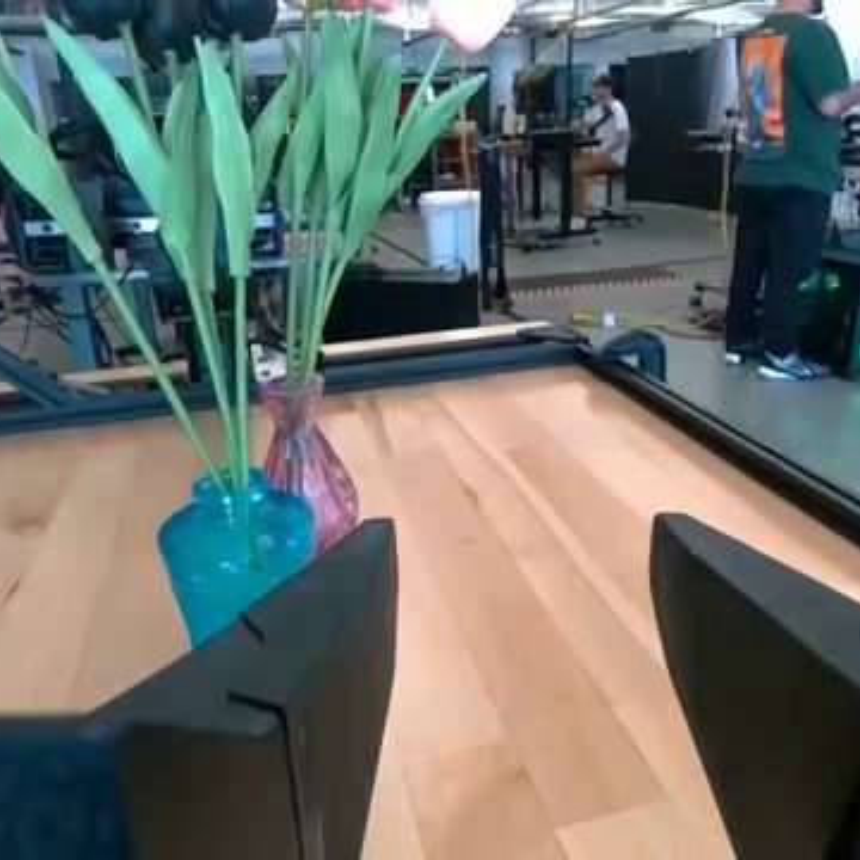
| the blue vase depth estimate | 0.326 metres |
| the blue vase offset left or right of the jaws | left 0.096 metres |
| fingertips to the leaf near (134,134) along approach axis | 0.241 metres |
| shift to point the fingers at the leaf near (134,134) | left 0.134 metres, then up 0.057 metres |
